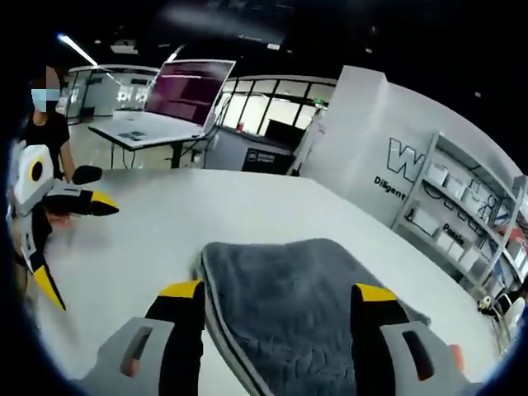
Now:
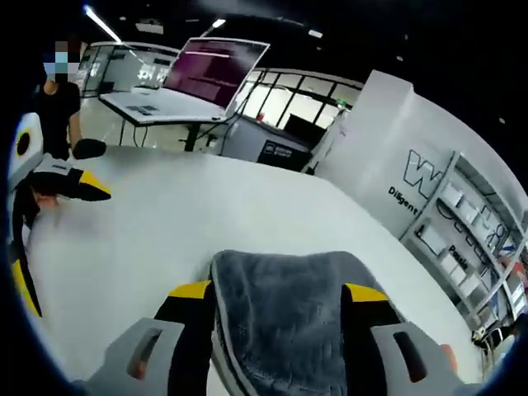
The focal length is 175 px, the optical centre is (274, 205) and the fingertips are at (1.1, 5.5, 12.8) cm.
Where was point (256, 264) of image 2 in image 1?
[241, 252]
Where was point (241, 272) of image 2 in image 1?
[227, 259]
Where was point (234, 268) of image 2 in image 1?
[221, 256]
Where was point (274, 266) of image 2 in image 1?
[257, 253]
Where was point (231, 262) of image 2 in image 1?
[218, 251]
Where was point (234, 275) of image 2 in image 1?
[221, 260]
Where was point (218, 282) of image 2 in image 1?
[207, 265]
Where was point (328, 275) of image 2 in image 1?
[308, 258]
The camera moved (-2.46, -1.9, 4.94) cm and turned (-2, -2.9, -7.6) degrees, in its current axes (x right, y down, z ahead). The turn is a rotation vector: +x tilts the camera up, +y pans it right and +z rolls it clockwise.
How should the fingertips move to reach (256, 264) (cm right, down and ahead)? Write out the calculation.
In image 1: (241, 252)
Lens distortion: small
With the camera's turn undone = (241, 252) rotated by (2, 2.9, 7.6) degrees = (245, 241)
Parallax in y = 241 - 264 = -23 px
Pixels from centre = 241 - 205 = 36 px
Depth = (focal length · move down - pixels from centre · move ahead) / parallax = (175 · (-1.9) - 36 · 4.94) / (-23) = (-332.5 - 177.84) / (-23) = -510.34 / (-23) = 22.2 cm
Right of the camera ≈ -2.3 cm
Down from the camera ≈ 7.8 cm
From the fingertips = (right, down, depth) - fingertips = (-2.3, 7.8, 22.2) - (1.1, 5.5, 12.8) = (-3.4, 2.3, 9.4) cm
Between the fingers? no
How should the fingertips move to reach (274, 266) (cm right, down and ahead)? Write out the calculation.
In image 1: (257, 253)
Lens distortion: small
With the camera's turn undone = (257, 253) rotated by (2, 2.9, 7.6) degrees = (260, 244)
Parallax in y = 244 - 266 = -22 px
Pixels from centre = 244 - 205 = 39 px
Depth = (focal length · move down - pixels from centre · move ahead) / parallax = (175 · (-1.9) - 39 · 4.94) / (-22) = (-332.5 - 192.66) / (-22) = -525.16 / (-22) = 23.9 cm
Right of the camera ≈ 0.0 cm
Down from the camera ≈ 8.6 cm
From the fingertips = (right, down, depth) - fingertips = (0.0, 8.6, 23.9) - (1.1, 5.5, 12.8) = (-1.1, 3.1, 11.1) cm
Between the fingers? no
